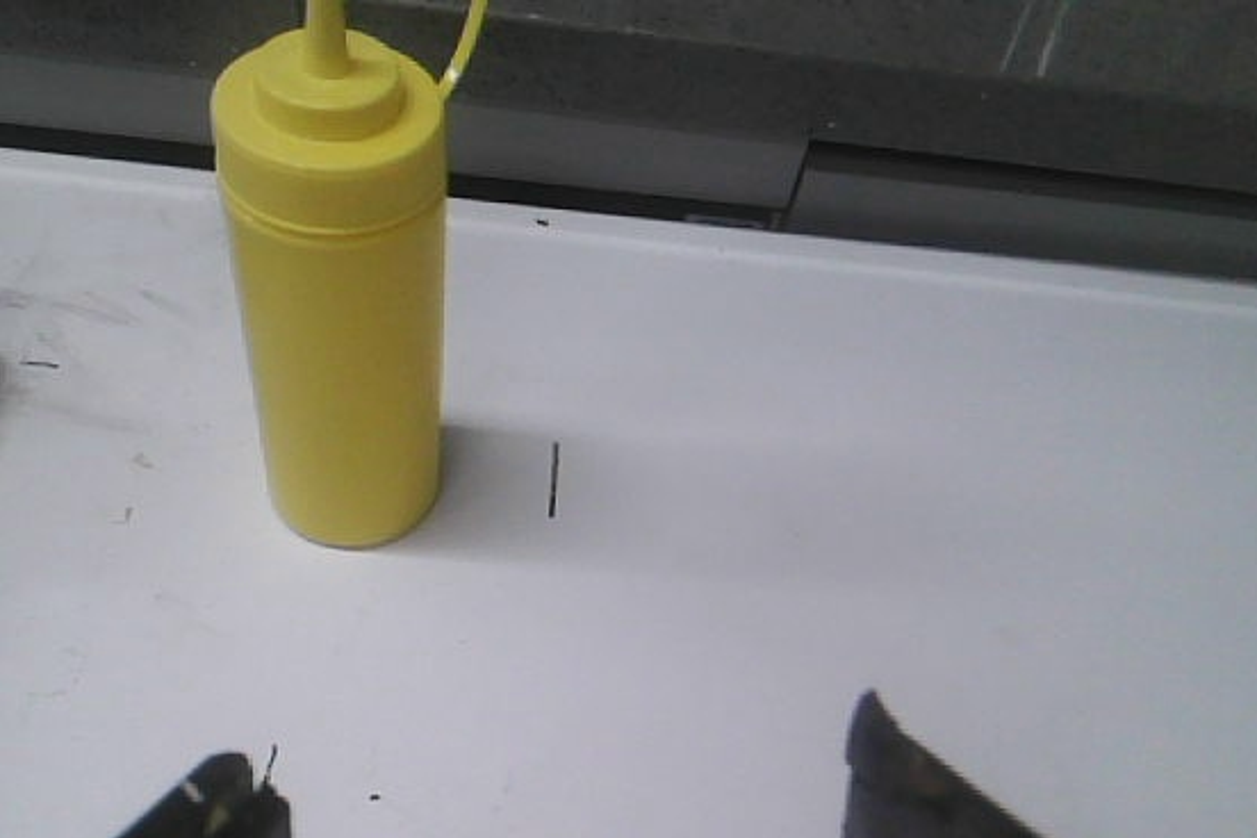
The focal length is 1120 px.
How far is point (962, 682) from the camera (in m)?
0.395
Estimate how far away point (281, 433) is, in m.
0.360
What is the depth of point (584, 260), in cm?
51.3
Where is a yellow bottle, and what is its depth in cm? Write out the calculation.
Pixel: (329, 119)
Endpoints: (233, 255), (442, 276)
Apparent size = √((442 - 233)² + (276 - 255)²) = 210 px
Physical size ≈ 5.7 cm
Distance from the camera = focal length × physical size / apparent size = 1120 × 5.7 / 210 = 30.4 cm
